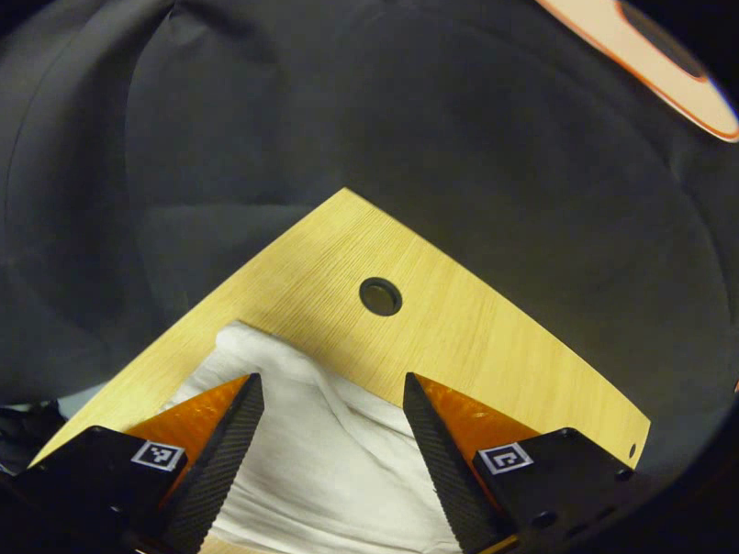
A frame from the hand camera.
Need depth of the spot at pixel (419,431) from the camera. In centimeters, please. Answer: 11.7 centimeters
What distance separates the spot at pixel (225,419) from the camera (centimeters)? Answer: 9.2 centimeters
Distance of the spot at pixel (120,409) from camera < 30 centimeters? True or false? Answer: true
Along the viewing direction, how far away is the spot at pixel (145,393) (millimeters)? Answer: 178 millimeters
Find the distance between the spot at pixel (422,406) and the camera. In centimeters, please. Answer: 11.7 centimeters
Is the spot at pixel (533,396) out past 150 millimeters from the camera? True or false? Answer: true
